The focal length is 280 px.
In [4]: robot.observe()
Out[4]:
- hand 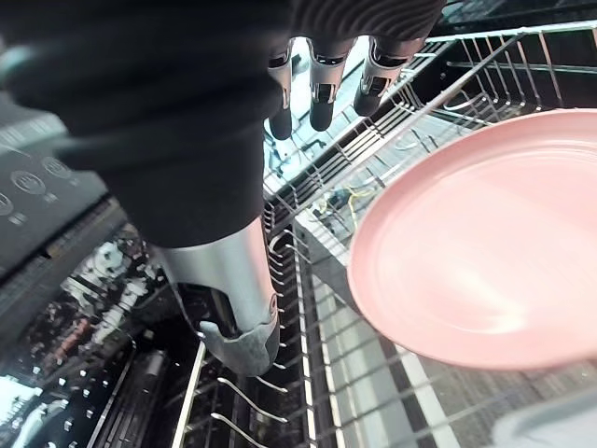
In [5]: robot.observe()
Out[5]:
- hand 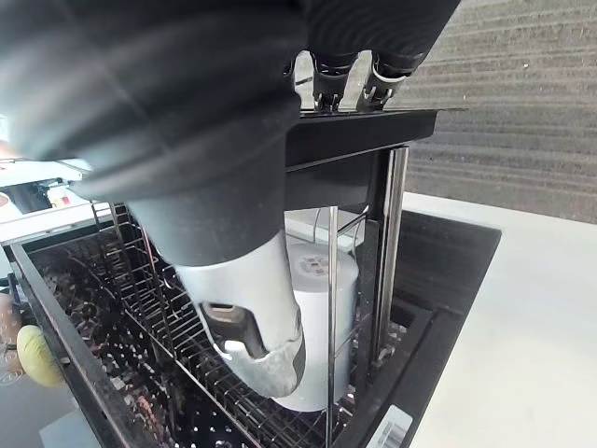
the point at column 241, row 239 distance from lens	0.062 meters
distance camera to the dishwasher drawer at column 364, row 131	0.118 meters
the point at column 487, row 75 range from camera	0.505 meters
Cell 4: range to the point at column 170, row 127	0.046 meters
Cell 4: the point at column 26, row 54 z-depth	0.036 meters
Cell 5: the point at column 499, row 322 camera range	0.261 meters
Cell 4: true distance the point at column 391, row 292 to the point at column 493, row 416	0.085 meters
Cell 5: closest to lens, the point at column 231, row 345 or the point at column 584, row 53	the point at column 231, row 345
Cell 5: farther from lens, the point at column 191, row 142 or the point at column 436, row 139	the point at column 436, row 139
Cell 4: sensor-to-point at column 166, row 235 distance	0.065 meters
